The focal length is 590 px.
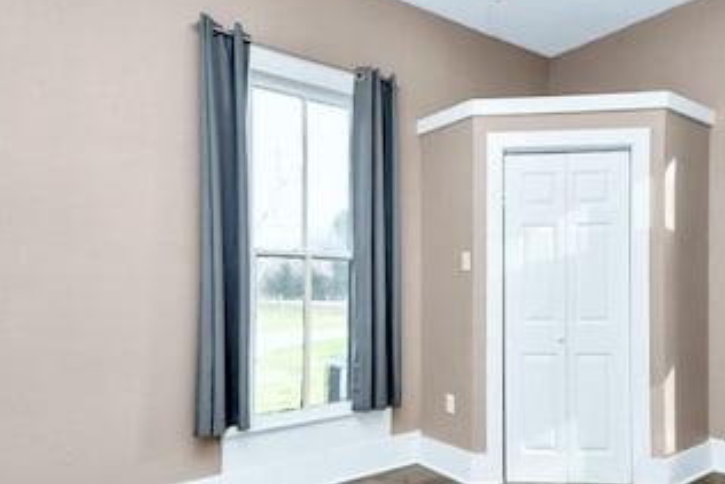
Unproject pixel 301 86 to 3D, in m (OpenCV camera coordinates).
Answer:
(-0.33, -0.93, 3.71)

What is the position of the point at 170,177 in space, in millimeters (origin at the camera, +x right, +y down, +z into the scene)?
(-951, -319, 3254)

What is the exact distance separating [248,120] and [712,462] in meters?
3.53

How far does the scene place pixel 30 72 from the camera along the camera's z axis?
2.95m

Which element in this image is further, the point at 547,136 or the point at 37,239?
the point at 547,136

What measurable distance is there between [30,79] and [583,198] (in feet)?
9.51

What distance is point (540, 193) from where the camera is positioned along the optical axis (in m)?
3.55

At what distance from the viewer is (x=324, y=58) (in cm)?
377

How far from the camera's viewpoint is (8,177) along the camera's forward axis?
288cm

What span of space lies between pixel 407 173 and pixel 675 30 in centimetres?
212

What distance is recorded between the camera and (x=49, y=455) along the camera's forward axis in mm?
2868

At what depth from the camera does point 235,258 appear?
3276mm

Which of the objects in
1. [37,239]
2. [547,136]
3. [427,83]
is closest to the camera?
[37,239]

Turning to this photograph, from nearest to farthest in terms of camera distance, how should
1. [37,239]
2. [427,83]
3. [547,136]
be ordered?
[37,239] < [547,136] < [427,83]

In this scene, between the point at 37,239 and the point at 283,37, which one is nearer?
the point at 37,239

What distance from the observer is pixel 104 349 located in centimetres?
304

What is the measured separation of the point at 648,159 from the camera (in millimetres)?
3317

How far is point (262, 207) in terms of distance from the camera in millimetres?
3566

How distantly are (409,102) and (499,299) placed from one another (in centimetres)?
153

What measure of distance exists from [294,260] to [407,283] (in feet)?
2.69

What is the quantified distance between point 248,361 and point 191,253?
647 millimetres

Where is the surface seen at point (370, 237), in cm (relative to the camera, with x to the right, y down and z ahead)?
(8, -2, 376)

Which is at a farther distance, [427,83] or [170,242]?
[427,83]
